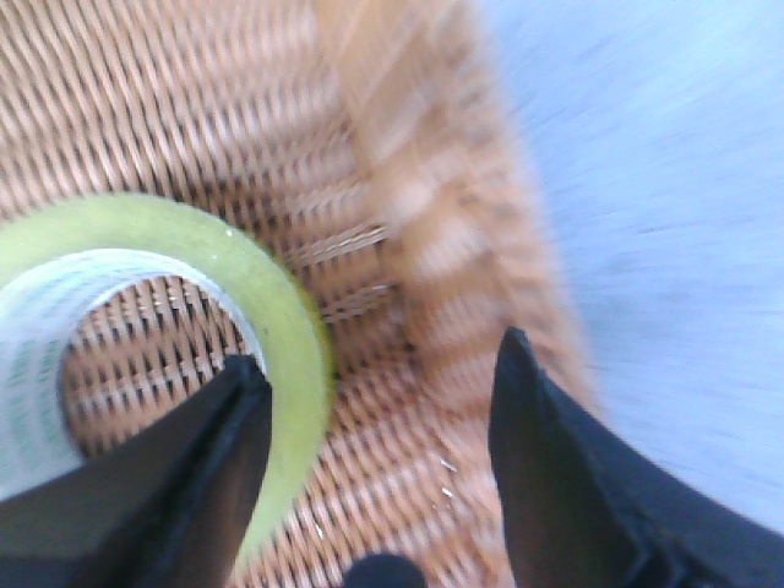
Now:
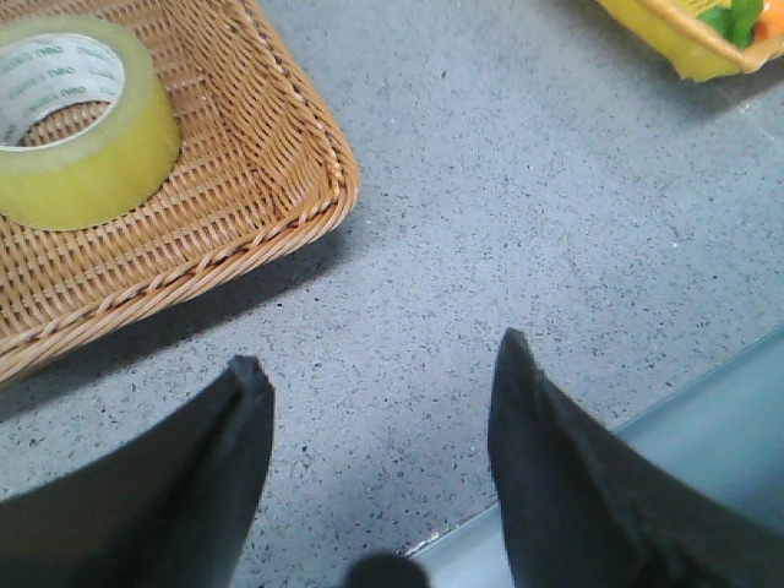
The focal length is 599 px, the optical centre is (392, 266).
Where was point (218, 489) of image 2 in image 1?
on the gripper
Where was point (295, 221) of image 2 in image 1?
out of view
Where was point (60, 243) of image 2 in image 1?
hidden
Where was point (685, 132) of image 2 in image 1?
out of view
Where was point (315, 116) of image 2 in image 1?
hidden
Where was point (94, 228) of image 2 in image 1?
hidden
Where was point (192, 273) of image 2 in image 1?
out of view
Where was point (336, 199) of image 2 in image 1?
out of view
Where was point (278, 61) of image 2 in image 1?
hidden
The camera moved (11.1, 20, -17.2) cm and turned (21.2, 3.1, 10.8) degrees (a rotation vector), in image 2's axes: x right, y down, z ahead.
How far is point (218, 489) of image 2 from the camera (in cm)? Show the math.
In image 1: it moves with the camera, so can't triangulate
Estimated depth ≈ 8.8 cm
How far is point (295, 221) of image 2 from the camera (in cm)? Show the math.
In image 1: out of view, so can't triangulate
Estimated depth ≈ 27.5 cm
